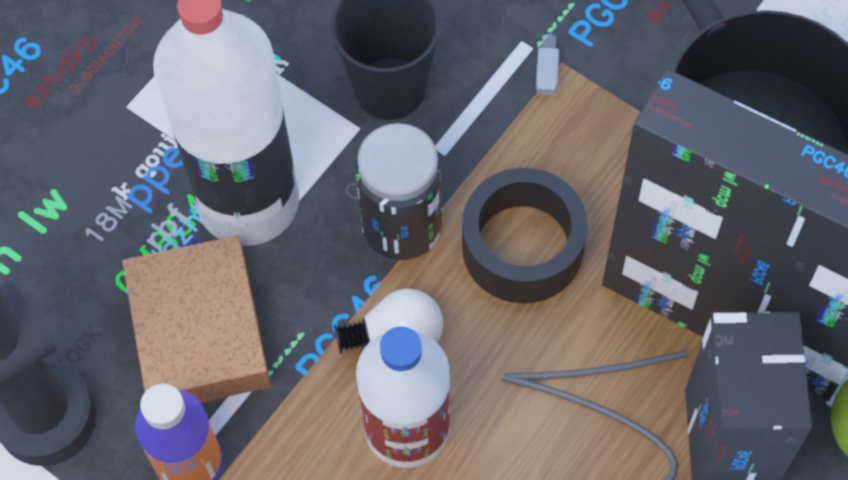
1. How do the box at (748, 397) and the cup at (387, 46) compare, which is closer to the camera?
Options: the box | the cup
the box
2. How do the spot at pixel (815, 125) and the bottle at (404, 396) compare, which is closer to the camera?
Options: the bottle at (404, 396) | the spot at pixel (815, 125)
the bottle at (404, 396)
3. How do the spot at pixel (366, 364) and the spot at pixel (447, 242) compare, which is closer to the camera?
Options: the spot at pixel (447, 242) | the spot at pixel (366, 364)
the spot at pixel (366, 364)
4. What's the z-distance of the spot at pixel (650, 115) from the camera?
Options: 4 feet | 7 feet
4 feet
